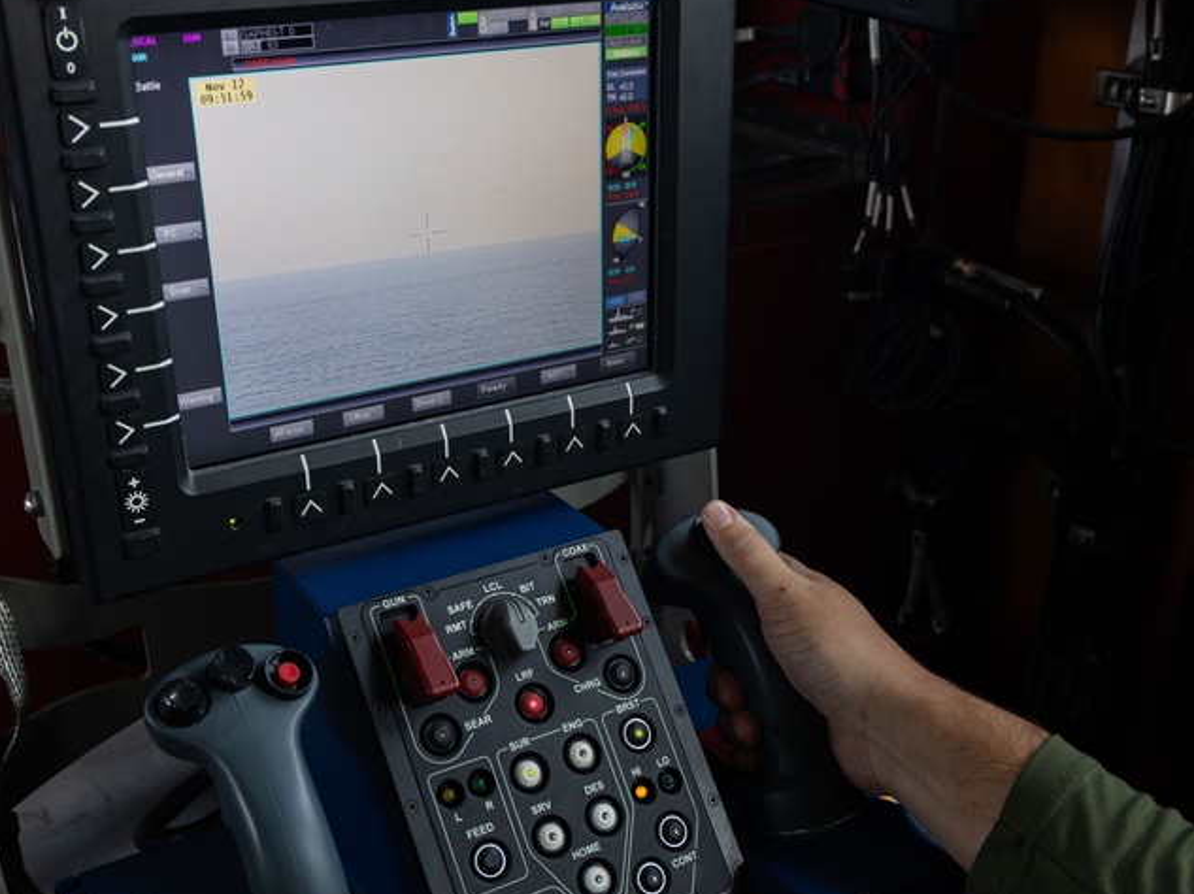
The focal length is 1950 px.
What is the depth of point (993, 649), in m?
1.929
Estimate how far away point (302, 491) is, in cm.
94.2
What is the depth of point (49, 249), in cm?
84.5
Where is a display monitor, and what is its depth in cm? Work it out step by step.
Position in the image: (353, 212)
Opposite edges: (31, 302), (727, 110)
Apparent span = sqrt((727 - 31)**2 + (302 - 110)**2) = 722 px
Actual span ~ 34.2 cm
Depth = focal length * actual span / apparent span = 1950 * 34.2 / 722 = 92.4 cm
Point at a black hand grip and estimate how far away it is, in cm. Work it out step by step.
Position in the image: (770, 696)
Opposite edges: (679, 523), (823, 825)
Apparent span = sqrt((823 - 679)**2 + (825 - 523)**2) = 335 px
Actual span ~ 17.0 cm
Depth = focal length * actual span / apparent span = 1950 * 17.0 / 335 = 99.0 cm
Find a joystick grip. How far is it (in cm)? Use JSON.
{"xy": [280, 842], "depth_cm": 85.6}
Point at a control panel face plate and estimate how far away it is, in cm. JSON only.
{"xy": [544, 766], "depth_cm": 94.2}
